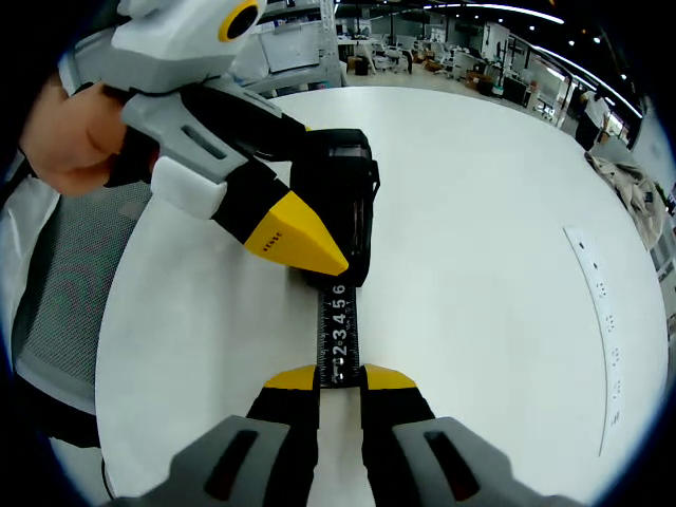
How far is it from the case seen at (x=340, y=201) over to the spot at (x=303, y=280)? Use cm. ~7.5 cm
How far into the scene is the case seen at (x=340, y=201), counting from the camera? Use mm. ~106 mm
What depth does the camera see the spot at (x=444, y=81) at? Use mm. ~2770 mm
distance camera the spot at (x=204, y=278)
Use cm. ~16.7 cm
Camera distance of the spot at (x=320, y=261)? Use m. ~0.100 m
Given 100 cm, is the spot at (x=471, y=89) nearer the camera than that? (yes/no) no
